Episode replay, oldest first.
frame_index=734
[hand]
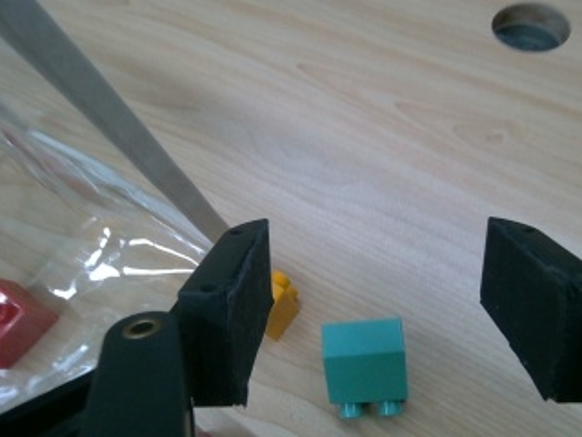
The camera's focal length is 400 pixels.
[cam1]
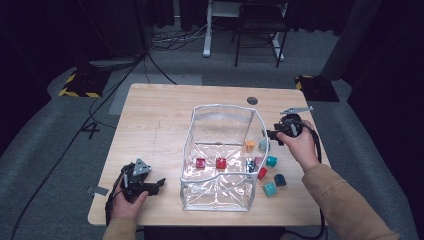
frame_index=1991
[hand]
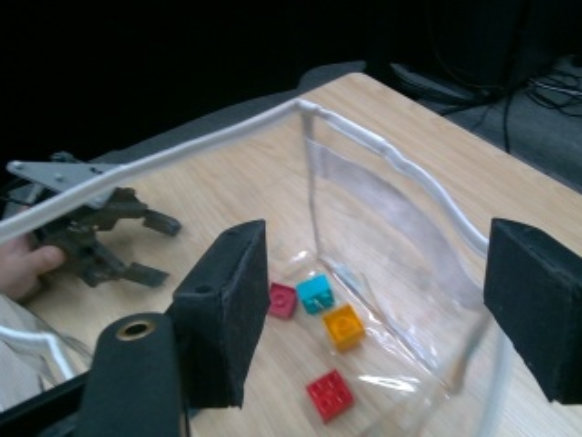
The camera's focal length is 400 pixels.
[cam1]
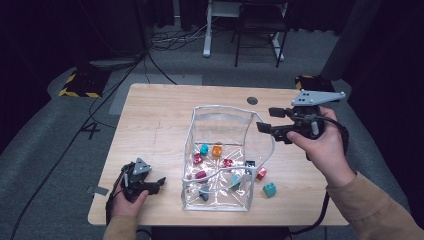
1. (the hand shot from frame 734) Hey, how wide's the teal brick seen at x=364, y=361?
Looks like 3.1 cm.
